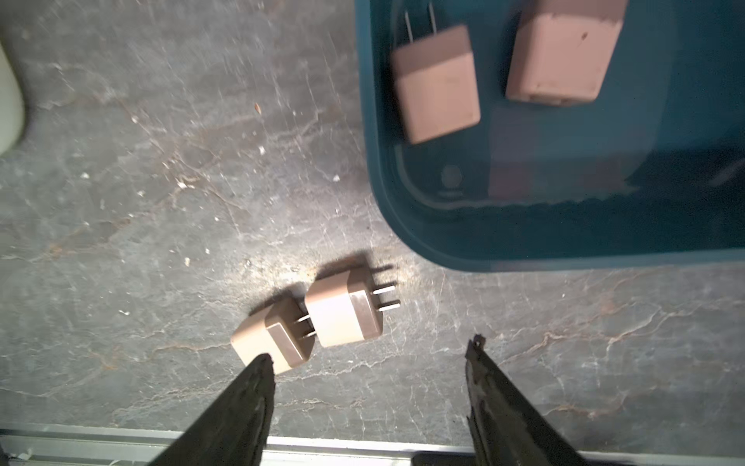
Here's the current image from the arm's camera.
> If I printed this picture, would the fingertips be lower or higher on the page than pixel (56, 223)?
Lower.
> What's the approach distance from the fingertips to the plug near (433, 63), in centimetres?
Approx. 9 centimetres.
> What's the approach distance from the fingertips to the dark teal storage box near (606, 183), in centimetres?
Approx. 11 centimetres.
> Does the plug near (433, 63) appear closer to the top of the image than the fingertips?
Yes.
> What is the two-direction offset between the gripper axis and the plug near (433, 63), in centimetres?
Right by 3 centimetres, up by 10 centimetres.
